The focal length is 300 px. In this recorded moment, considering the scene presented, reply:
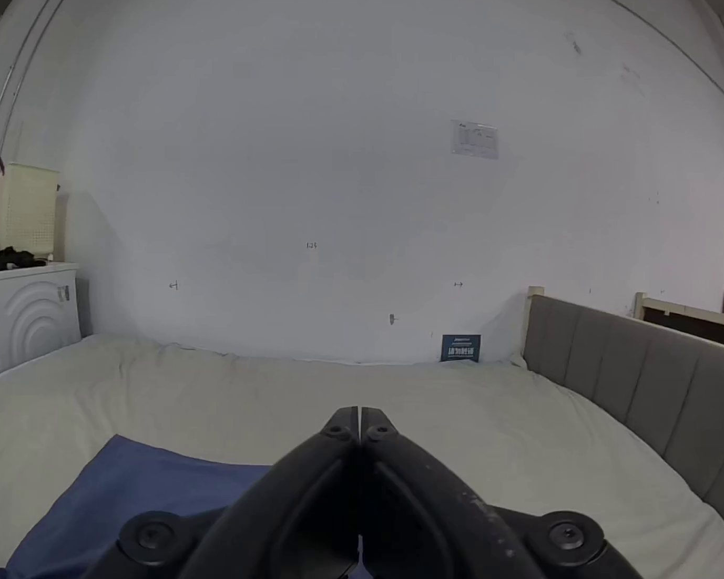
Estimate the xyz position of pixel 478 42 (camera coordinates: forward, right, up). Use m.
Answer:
(1.070, 0.577, 1.228)

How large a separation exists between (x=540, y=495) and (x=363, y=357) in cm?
88.7

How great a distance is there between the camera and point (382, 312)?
1213 millimetres

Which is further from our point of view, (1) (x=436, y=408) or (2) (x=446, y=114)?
(2) (x=446, y=114)

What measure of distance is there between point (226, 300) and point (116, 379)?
571 millimetres

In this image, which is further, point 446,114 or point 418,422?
point 446,114

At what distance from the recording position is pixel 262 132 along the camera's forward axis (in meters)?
1.118

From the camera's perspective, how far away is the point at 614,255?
120.2 cm

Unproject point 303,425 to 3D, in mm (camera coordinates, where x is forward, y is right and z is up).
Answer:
(690, -147, -340)

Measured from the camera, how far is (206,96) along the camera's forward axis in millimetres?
1084

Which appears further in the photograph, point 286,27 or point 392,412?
point 286,27

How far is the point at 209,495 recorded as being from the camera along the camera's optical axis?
0.406 m

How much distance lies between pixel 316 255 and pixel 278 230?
18.9 cm

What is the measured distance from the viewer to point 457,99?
1.113m

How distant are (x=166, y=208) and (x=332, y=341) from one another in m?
0.965

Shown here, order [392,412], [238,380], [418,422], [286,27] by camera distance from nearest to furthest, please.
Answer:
[418,422] → [392,412] → [238,380] → [286,27]

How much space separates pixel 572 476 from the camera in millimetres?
437

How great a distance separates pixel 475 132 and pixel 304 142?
2.431 ft

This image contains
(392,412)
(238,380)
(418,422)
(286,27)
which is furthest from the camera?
(286,27)

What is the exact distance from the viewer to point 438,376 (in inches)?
40.75

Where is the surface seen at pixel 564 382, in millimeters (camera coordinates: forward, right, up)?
(813, 671, -313)

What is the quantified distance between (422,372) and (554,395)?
48.1cm

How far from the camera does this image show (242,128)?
1.113 m
